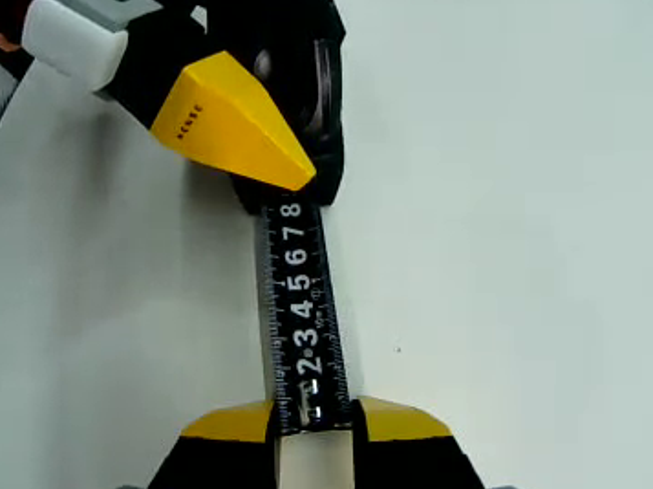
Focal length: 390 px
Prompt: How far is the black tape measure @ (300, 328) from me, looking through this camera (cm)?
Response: About 12.1 cm from the camera.

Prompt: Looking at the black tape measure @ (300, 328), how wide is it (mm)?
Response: Something like 23 mm.

